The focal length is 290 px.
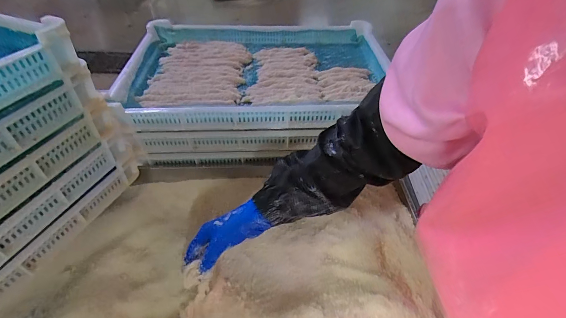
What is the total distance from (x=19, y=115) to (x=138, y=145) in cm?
21.4

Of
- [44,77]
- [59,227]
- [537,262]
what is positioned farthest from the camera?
[59,227]

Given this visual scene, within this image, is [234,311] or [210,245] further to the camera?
[234,311]

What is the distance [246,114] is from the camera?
0.54 m

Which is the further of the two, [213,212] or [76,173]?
[213,212]

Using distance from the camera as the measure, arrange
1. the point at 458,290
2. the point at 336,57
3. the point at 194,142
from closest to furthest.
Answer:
the point at 458,290 < the point at 194,142 < the point at 336,57

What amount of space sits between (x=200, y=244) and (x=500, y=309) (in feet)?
1.26

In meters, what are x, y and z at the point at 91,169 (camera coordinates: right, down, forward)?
(-0.330, 0.017, 0.495)

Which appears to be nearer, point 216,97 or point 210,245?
point 210,245

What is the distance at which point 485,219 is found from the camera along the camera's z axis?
9.16 inches

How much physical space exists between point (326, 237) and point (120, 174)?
1.345 ft

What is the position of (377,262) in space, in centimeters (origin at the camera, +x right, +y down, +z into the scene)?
(16.4, 18.0, 50.4)

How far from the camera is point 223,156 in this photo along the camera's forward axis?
609mm

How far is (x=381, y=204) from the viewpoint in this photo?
1.919 feet

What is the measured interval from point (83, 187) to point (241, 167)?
0.29 m

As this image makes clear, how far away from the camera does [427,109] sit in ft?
0.81

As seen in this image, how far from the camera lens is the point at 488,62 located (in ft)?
0.65

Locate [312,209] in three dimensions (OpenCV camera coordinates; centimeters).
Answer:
(4.5, 7.7, 44.3)

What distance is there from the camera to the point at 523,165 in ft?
0.64

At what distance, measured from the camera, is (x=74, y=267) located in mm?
537

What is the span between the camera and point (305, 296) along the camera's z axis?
0.49 meters

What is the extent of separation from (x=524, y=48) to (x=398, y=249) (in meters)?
0.41

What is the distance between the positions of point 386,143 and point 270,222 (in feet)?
0.69
